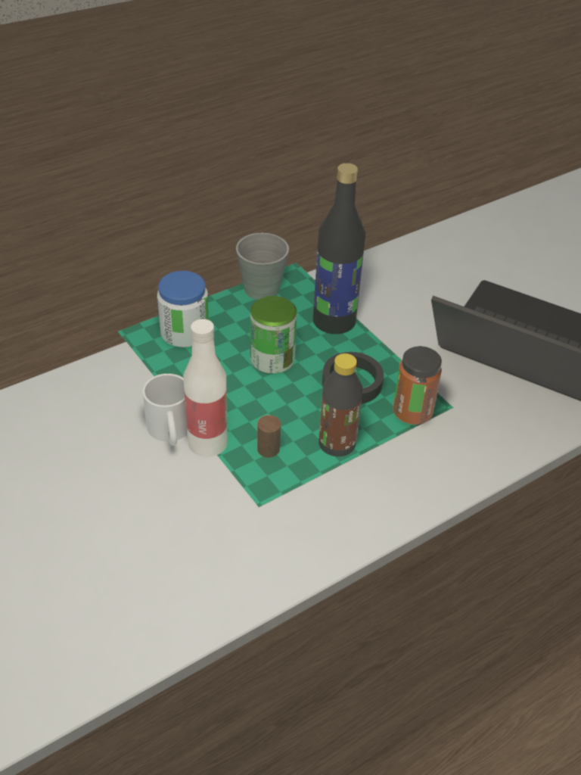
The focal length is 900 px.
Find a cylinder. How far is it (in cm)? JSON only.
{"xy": [268, 436], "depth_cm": 131.2}
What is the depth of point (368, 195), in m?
3.41
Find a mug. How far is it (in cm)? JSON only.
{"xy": [165, 417], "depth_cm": 132.4}
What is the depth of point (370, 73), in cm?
413.3
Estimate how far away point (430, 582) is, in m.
2.21
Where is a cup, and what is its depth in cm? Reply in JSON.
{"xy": [262, 274], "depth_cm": 155.3}
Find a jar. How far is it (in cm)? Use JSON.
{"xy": [181, 306], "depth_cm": 144.8}
